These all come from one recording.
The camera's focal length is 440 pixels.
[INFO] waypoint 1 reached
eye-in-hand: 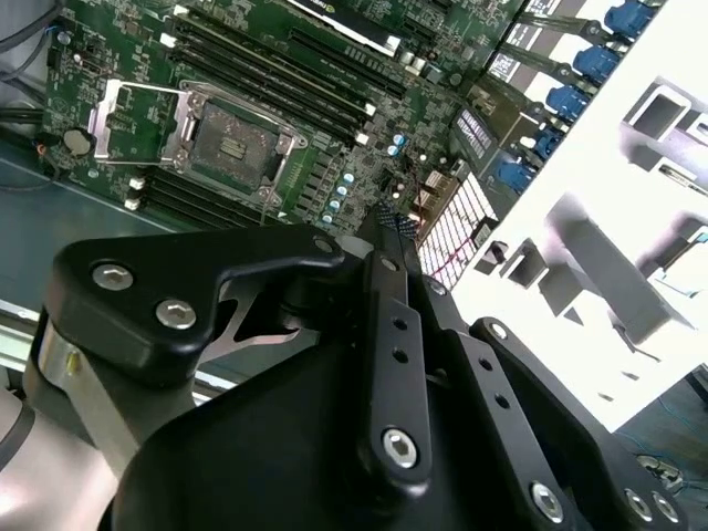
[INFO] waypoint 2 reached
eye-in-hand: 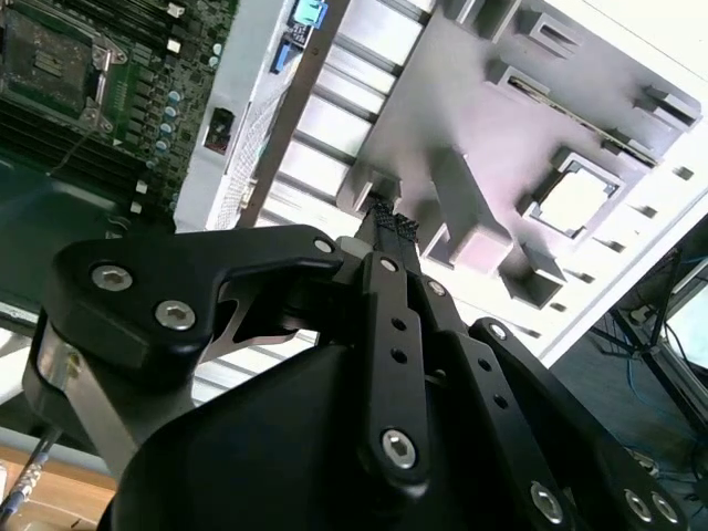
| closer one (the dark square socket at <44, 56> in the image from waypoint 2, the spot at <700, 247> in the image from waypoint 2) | the dark square socket at <44, 56> in the image from waypoint 2 |
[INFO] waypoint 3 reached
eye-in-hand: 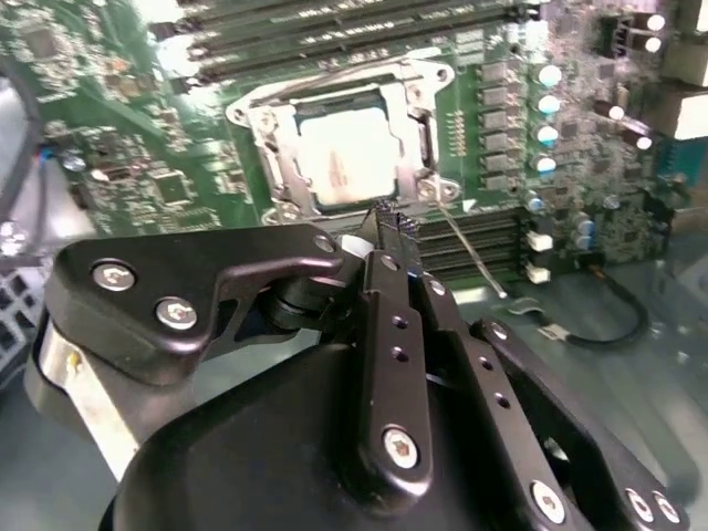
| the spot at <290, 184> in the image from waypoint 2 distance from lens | 0.38 meters |
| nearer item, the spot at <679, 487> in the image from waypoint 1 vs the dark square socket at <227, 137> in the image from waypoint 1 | the dark square socket at <227, 137> in the image from waypoint 1 |
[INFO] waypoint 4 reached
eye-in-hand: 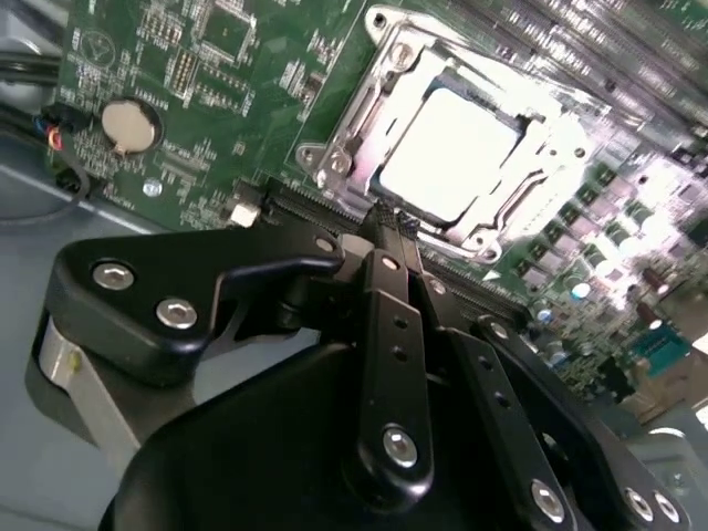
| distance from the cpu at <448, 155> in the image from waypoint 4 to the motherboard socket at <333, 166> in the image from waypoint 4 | 0.05 meters |
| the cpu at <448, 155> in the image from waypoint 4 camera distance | 0.17 meters |
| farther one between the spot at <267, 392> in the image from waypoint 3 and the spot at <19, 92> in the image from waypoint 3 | the spot at <19, 92> in the image from waypoint 3 |
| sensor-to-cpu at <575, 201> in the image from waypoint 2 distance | 0.36 meters |
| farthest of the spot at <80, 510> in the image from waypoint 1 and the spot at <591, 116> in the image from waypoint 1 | the spot at <80, 510> in the image from waypoint 1 |
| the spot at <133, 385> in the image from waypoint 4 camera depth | 0.07 meters |
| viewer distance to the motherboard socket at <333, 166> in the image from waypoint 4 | 0.18 meters |
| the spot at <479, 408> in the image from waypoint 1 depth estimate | 0.08 meters |
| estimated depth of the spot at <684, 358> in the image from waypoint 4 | 0.22 meters |
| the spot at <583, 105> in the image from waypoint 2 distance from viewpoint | 0.33 meters |
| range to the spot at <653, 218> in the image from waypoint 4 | 0.18 meters |
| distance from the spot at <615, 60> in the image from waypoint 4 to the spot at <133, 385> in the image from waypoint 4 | 0.18 meters |
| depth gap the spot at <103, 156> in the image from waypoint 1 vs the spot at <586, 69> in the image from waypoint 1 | 0.10 meters |
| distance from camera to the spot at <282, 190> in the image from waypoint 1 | 0.36 meters |
